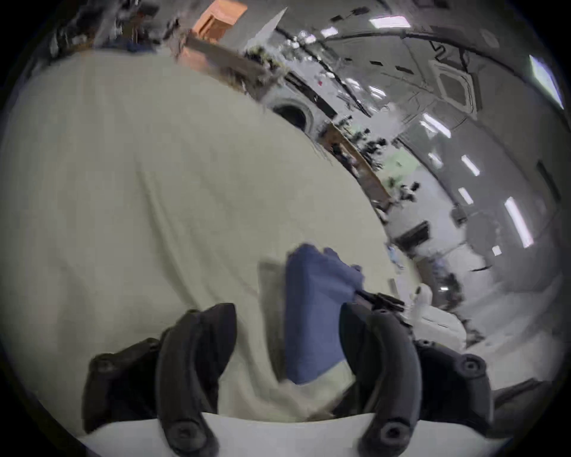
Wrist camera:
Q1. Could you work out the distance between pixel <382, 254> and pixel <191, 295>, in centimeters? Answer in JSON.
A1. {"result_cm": 73}

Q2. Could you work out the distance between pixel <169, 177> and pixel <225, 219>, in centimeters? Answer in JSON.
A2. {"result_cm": 9}

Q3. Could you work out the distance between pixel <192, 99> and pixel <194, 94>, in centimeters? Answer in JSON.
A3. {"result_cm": 6}

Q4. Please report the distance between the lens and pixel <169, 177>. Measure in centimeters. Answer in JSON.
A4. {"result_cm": 17}

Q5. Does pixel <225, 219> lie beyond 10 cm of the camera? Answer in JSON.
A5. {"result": true}

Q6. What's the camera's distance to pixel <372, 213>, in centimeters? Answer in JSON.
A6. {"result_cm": 99}

